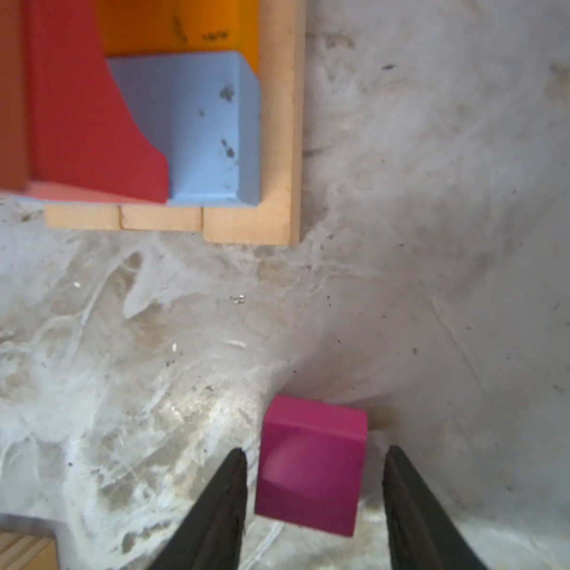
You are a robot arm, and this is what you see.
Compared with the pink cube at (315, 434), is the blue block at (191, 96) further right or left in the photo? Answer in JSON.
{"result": "left"}
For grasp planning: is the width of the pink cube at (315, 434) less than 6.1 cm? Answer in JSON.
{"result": true}
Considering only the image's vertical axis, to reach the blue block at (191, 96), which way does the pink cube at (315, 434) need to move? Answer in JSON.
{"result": "up"}
